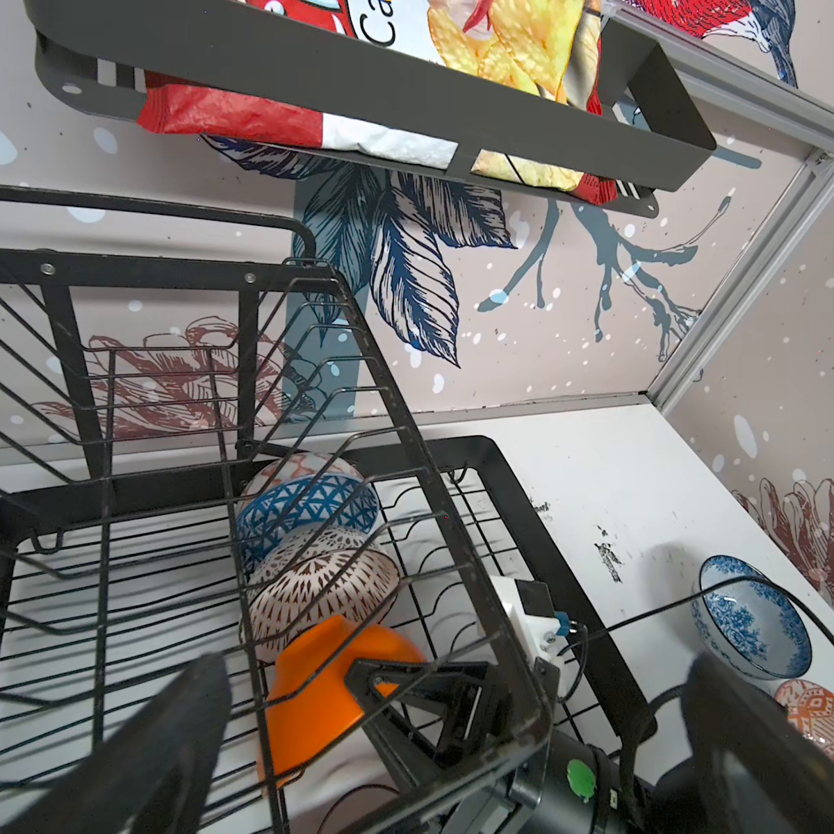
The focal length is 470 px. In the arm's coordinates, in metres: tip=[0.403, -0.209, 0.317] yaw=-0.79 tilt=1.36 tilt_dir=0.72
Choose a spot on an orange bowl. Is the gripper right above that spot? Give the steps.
Orange bowl: at (321, 693)
Spot straight below the gripper: below the picture
Gap right in the picture ≈ -0.014 m
Gap up in the picture ≈ 0.068 m
Picture right, in the arm's axes = (cos(yaw), sin(yaw)) = (cos(-0.79), sin(-0.79)) = (0.704, -0.710)
Picture up, in the arm's axes = (-sin(yaw), cos(yaw)) = (0.710, 0.704)
Move = gap right × picture right + gap up × picture up = -0.014 × (0.704, -0.710) + 0.068 × (0.710, 0.704) = (0.038, 0.058) m
Target = tip + move = (0.403, -0.209) + (0.038, 0.058) = (0.441, -0.151) m
Distance to move = √(0.038² + 0.058²) = 0.069 m
Lined up (within 0.02 m)? 0.069 ≥ 0.02, so no
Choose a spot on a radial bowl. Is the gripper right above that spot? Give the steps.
Radial bowl: at (321, 584)
Spot straight below the gripper: below the picture
Gap right in the picture ≈ -0.027 m
Gap up in the picture ≈ 0.129 m
Picture right, in the arm's axes = (cos(yaw), sin(yaw)) = (cos(-0.79), sin(-0.79)) = (0.704, -0.710)
Picture up, in the arm's axes = (-sin(yaw), cos(yaw)) = (0.710, 0.704)
Move = gap right × picture right + gap up × picture up = -0.027 × (0.704, -0.710) + 0.129 × (0.710, 0.704) = (0.073, 0.110) m
Target = tip + move = (0.403, -0.209) + (0.073, 0.110) = (0.476, -0.099) m
Distance to move = √(0.073² + 0.110²) = 0.132 m
Lined up (within 0.02 m)? 0.132 ≥ 0.02, so no
